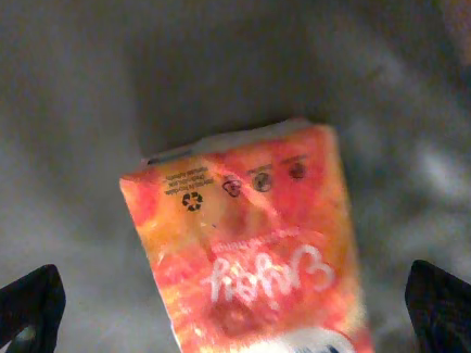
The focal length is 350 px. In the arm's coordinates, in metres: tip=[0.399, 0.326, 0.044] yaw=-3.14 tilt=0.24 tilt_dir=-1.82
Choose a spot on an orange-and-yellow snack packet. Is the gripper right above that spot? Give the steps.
Orange-and-yellow snack packet: at (250, 299)
Where the gripper would land: (234, 283)
Offset right in the picture ≈ 0.004 m
Offset up in the picture ≈ -0.003 m
Picture right, in the arm's axes = (cos(yaw), sin(yaw)) = (cos(-3.14), sin(-3.14)) = (-1.000, -0.002)
Picture up, in the arm's axes = (-sin(yaw), cos(yaw)) = (0.002, -1.000)
Move = offset right × picture right + offset up × picture up = 0.004 × (-1.000, -0.002) + (-0.003) × (0.002, -1.000) = (-0.004, 0.003) m
Target = tip + move = (0.399, 0.326) + (-0.004, 0.003) = (0.395, 0.329) m
Length of the move = √((-0.004)² + 0.003²) = 0.005 m
Lined up (within 0.02 m)? 0.005 < 0.02, so yes
